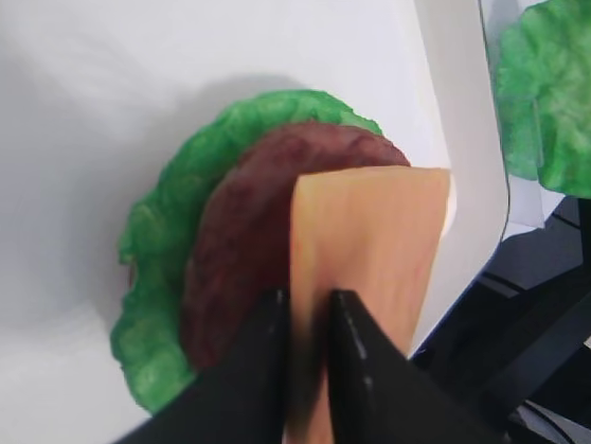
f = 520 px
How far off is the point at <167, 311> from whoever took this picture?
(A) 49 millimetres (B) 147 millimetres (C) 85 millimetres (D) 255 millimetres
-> (B)
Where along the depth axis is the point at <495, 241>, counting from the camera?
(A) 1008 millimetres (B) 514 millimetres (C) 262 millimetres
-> (C)
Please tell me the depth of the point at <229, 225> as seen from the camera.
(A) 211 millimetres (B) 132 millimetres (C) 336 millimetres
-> (B)
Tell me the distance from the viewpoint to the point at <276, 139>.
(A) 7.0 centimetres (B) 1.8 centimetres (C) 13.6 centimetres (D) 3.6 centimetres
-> (C)
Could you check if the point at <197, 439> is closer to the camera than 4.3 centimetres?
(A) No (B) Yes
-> (A)
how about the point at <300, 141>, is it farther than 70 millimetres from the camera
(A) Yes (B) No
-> (A)
